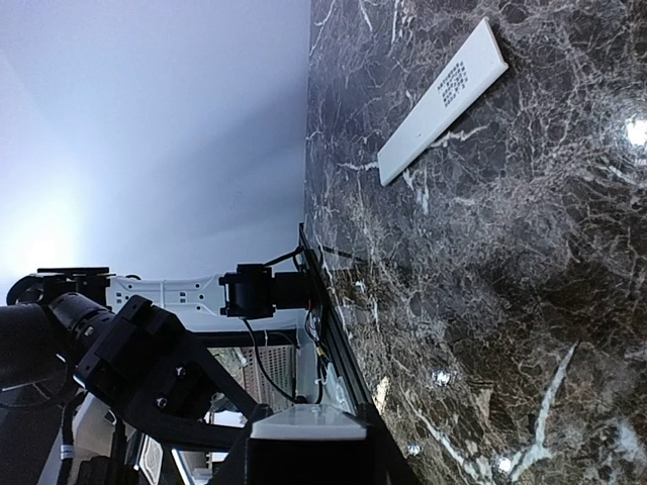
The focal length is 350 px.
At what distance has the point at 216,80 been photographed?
2.014ft

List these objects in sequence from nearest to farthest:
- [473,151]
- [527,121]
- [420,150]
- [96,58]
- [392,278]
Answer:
[527,121], [473,151], [420,150], [392,278], [96,58]

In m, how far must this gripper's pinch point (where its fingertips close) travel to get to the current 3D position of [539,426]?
0.09

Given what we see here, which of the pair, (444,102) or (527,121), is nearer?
(527,121)

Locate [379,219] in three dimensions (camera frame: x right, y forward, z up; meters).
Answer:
(0.053, 0.275, 0.019)

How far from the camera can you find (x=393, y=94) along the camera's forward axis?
0.23 metres

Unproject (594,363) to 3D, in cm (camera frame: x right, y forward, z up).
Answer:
(8.8, 7.9, -3.7)

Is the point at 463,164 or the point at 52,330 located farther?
the point at 52,330

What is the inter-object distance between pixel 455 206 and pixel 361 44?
0.21 m

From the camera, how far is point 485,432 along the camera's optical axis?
0.433ft

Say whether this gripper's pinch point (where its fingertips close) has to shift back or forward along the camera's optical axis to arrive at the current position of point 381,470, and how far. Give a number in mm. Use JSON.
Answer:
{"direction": "back", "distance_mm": 34}

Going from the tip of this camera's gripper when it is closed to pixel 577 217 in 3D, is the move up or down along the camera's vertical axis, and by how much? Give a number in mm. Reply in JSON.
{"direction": "up", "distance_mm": 60}

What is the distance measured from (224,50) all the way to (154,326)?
0.60m

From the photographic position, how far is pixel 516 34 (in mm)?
104

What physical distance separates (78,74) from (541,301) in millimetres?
824

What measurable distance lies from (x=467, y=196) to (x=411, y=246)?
69mm

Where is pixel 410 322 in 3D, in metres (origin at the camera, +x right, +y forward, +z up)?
(0.065, 0.221, -0.053)

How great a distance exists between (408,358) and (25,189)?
2.836ft

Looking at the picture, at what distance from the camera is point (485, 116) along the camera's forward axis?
13.4cm

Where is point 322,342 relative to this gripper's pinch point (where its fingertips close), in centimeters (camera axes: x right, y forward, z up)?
(1.3, 41.9, -9.8)

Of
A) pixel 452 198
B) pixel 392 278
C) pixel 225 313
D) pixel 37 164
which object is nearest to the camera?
pixel 452 198

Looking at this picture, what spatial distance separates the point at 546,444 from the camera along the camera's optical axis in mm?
94

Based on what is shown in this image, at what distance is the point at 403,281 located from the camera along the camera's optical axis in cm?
23.2

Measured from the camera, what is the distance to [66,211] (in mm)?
652

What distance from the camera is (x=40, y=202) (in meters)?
0.63

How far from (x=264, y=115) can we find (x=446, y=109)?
556 millimetres

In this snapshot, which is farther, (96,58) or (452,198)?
(96,58)
